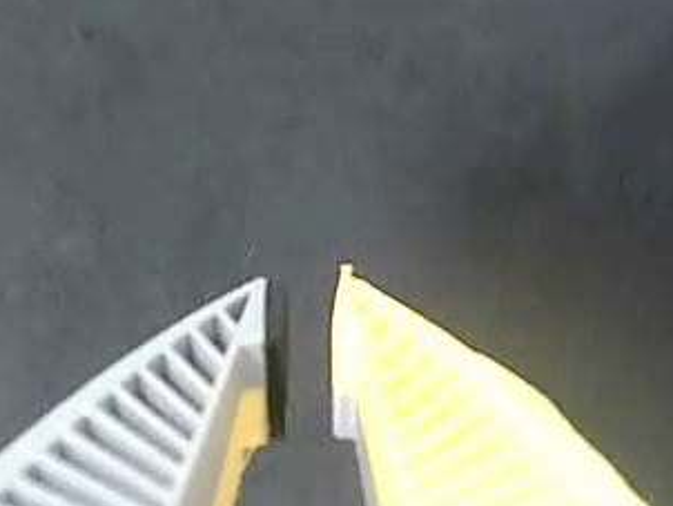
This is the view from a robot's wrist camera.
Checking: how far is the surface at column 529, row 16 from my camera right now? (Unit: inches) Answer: ~6.5 in
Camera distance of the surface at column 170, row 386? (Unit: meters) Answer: ~0.112 m
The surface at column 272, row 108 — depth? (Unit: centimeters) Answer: ~17.0 cm
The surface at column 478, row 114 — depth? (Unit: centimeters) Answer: ~16.8 cm
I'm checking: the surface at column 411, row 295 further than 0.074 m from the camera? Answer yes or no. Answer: Yes
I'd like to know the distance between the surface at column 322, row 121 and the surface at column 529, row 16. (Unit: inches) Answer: ~1.5 in
